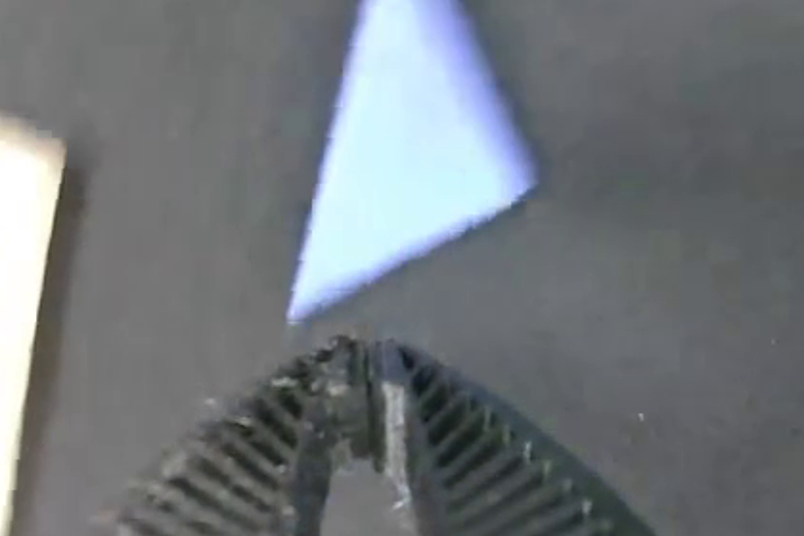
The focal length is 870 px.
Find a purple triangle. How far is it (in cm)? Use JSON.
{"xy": [414, 125], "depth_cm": 14.9}
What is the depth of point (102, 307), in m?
0.17
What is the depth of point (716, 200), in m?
0.15
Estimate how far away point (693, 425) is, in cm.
17.7
